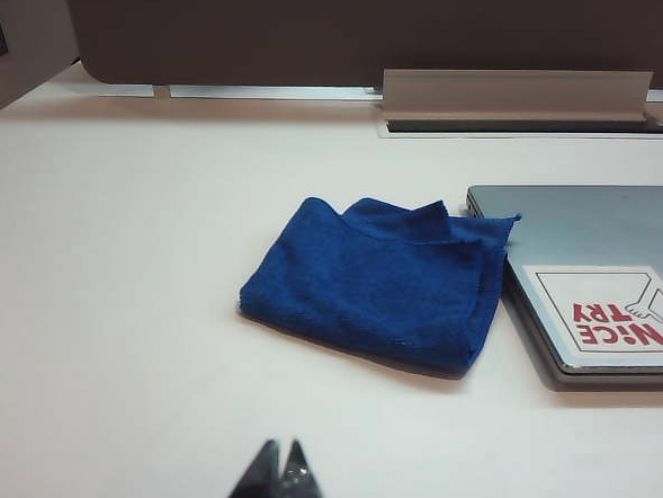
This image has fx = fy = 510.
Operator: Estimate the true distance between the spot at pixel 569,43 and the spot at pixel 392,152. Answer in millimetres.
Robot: 324 mm
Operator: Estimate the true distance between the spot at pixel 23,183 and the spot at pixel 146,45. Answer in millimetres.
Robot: 294 mm
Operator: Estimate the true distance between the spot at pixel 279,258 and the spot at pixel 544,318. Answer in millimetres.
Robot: 177 mm
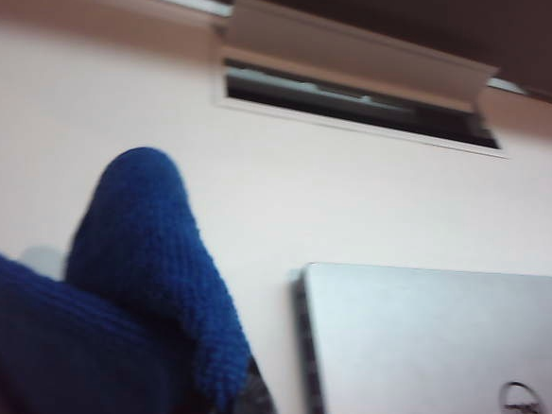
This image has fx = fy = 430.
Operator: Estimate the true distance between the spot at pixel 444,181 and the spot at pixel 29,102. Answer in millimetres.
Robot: 412 mm
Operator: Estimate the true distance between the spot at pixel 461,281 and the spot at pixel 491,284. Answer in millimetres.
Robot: 34 mm
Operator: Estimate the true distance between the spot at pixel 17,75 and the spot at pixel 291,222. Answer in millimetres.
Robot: 256 mm
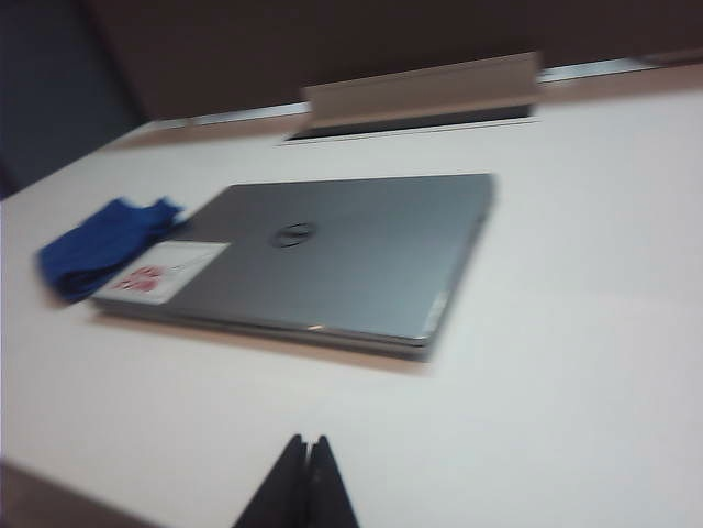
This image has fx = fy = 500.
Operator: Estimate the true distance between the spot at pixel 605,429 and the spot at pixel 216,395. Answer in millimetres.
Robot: 229 mm
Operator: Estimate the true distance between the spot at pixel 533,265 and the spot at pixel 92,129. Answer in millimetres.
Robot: 3272 mm
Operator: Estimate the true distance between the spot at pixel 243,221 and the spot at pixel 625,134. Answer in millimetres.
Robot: 394 mm
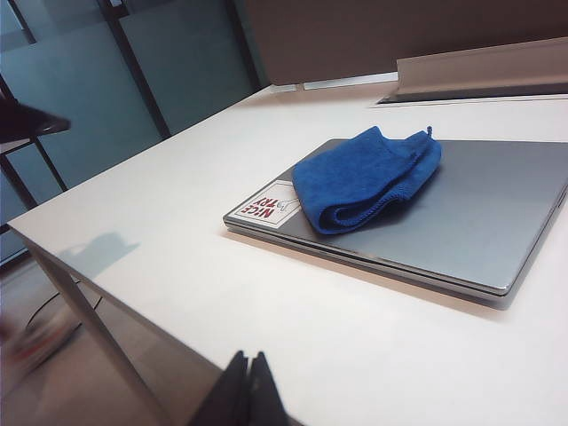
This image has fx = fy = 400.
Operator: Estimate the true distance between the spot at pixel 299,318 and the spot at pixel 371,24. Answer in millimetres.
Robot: 683 mm
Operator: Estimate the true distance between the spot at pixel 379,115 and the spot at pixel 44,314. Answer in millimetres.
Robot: 1790 mm
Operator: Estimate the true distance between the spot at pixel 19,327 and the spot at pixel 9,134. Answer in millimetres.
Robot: 1787 mm
